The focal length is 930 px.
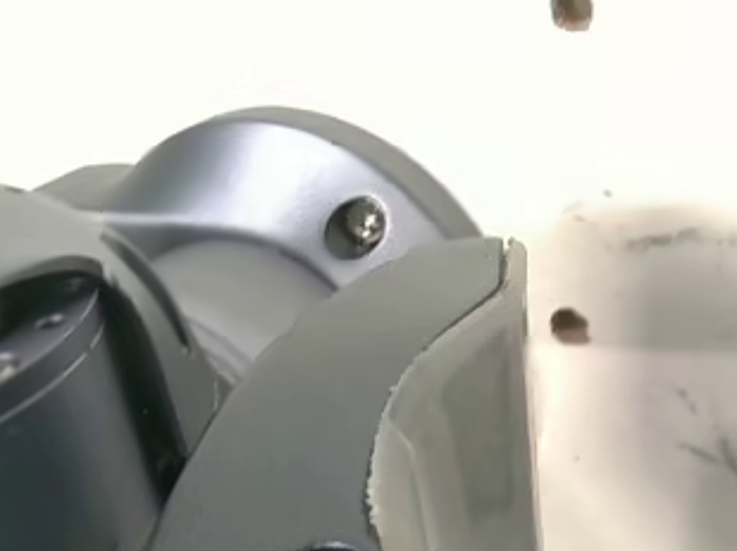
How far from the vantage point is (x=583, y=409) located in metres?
0.210

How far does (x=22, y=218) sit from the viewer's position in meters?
0.136

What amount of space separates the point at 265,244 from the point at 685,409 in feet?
0.319

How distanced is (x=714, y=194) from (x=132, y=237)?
0.401 feet

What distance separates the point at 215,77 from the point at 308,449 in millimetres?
150

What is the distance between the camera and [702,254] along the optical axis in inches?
7.11

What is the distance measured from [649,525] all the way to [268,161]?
0.402 ft

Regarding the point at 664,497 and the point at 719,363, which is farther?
the point at 664,497

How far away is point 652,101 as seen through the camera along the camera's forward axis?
17.3 cm

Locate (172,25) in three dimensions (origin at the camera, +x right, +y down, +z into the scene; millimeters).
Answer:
(-42, -55, 218)

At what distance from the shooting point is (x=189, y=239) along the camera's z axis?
205mm

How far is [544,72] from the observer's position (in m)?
0.181

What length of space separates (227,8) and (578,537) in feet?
0.488

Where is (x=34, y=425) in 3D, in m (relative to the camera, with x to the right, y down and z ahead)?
(-0.039, 0.018, 0.116)

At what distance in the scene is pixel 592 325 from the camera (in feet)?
0.655

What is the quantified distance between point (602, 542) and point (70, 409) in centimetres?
14.9

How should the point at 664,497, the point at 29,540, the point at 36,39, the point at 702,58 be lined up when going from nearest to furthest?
the point at 29,540
the point at 702,58
the point at 664,497
the point at 36,39

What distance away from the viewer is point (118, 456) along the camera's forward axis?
0.420 ft

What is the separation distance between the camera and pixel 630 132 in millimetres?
178

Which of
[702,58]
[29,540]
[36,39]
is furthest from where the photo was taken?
[36,39]

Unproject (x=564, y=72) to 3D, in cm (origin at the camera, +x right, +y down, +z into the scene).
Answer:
(3.8, -3.9, 17.9)

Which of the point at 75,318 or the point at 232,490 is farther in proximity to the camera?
the point at 75,318
